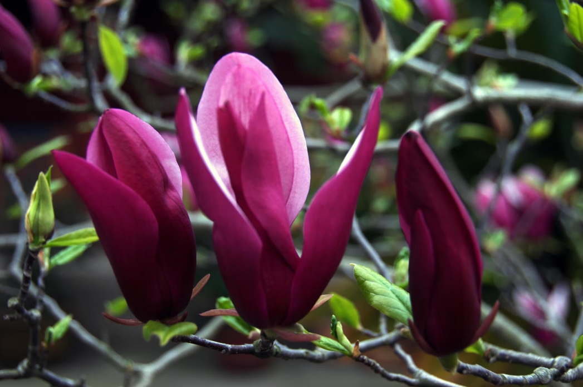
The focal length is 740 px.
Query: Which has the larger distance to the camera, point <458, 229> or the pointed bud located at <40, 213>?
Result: pointed bud located at <40, 213>
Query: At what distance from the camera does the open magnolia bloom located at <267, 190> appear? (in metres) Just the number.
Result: 0.251
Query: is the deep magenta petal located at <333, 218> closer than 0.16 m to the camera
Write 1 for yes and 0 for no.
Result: 0
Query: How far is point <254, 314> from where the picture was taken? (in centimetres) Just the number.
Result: 26.0
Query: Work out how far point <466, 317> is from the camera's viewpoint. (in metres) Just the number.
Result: 0.255
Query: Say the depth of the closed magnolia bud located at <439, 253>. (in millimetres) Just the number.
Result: 250
